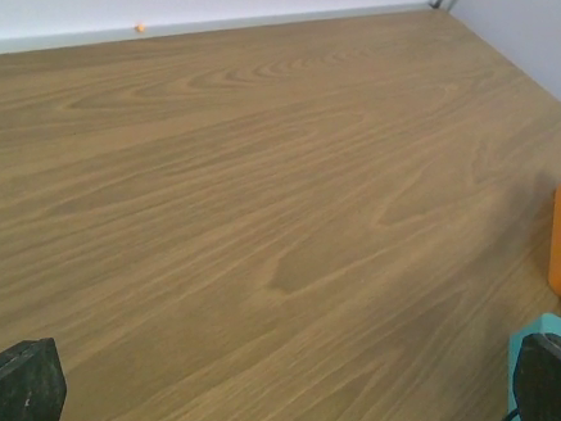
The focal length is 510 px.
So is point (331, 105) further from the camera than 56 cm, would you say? No
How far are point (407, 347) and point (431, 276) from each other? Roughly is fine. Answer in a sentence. Going straight from point (407, 347) to point (431, 276) covers 7 cm.
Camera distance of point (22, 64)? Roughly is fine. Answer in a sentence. The depth at point (22, 64) is 32 cm.
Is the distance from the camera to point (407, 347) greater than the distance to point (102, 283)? Yes
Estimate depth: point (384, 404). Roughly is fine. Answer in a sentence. From the viewpoint of this photo, point (384, 404) is 27 cm away.
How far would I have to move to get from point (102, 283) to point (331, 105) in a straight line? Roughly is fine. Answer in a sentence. The estimated distance from point (331, 105) to point (102, 283) is 26 cm.
